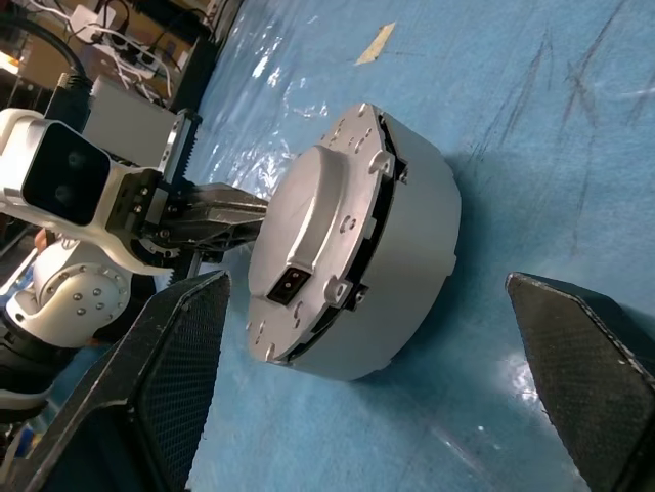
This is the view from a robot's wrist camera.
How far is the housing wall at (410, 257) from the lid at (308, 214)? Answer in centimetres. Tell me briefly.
That's roughly 3 cm.

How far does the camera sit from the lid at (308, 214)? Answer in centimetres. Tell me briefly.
Somewhere near 12 cm.

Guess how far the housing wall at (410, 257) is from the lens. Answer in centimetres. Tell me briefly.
11 cm, roughly.

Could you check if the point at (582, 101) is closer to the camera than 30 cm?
yes

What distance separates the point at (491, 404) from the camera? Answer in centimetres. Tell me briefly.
Around 10 cm.

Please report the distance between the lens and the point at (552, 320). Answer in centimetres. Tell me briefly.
Roughly 8 cm from the viewpoint.

